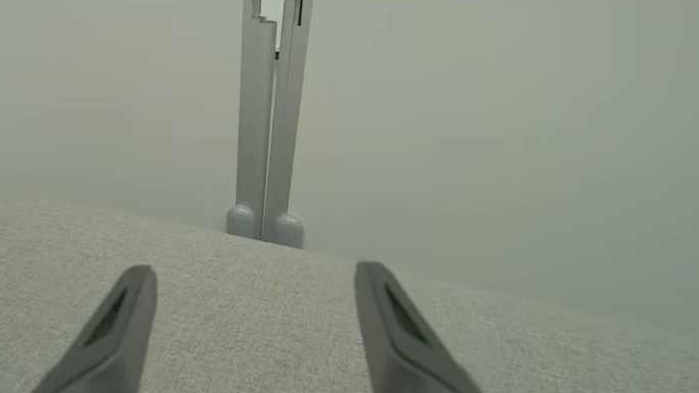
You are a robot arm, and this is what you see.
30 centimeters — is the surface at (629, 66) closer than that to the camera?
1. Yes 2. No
2

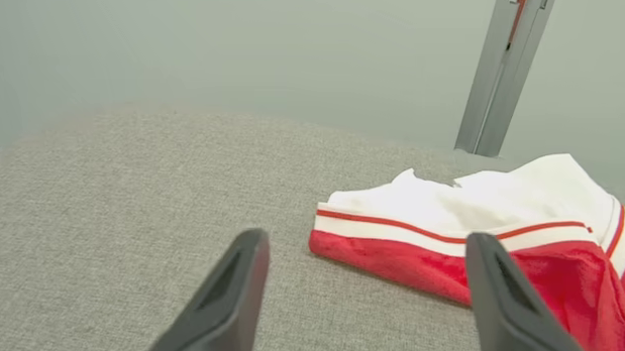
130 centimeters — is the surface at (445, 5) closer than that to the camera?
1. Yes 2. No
1

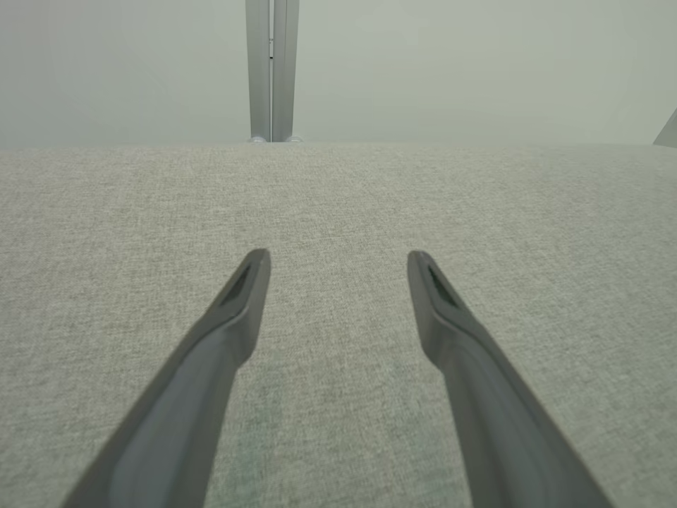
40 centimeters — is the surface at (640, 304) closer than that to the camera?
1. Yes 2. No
1

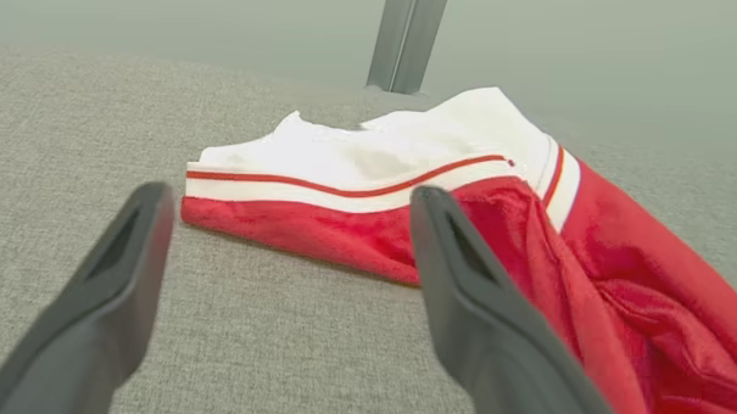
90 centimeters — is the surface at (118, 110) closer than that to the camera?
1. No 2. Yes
2

